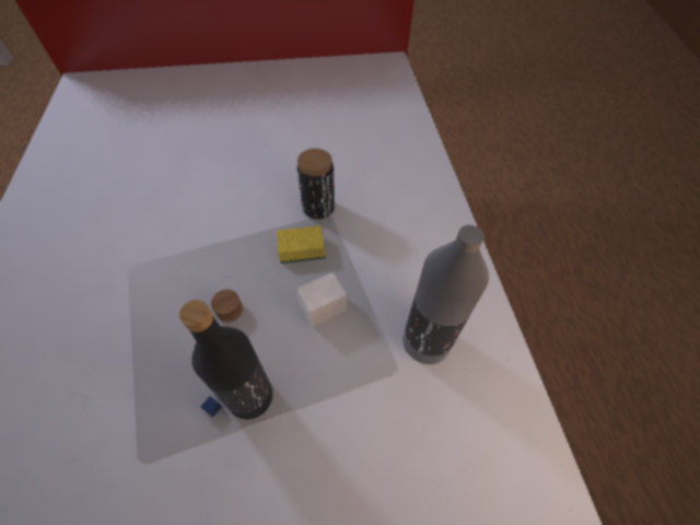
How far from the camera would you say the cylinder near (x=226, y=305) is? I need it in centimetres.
Around 72.1 cm.
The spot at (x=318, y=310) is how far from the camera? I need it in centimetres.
Around 69.8 cm.
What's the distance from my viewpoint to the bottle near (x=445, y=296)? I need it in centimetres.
Around 51.1 cm.
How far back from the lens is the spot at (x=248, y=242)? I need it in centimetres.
Around 84.7 cm.
